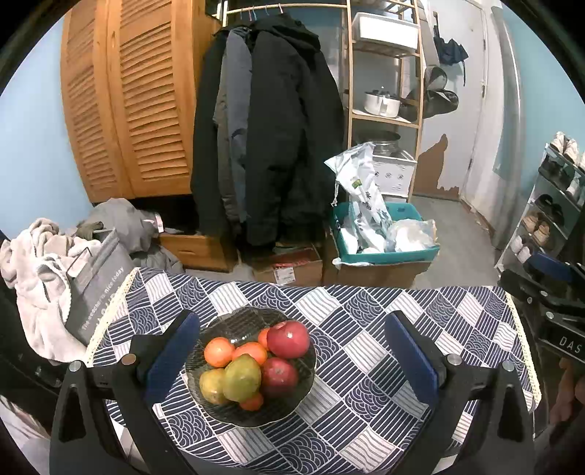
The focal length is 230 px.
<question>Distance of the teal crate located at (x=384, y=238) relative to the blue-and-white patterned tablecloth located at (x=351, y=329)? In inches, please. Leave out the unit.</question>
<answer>14.9</answer>
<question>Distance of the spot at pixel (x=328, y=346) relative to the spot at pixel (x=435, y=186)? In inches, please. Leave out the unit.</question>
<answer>70.7</answer>
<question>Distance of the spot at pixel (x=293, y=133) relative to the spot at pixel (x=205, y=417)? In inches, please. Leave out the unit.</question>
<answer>27.0</answer>
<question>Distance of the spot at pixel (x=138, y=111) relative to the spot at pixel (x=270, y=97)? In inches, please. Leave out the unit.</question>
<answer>19.5</answer>
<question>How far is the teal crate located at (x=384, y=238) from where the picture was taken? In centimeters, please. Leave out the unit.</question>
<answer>69.2</answer>
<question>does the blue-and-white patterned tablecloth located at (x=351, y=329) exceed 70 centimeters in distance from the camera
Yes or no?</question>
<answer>no</answer>
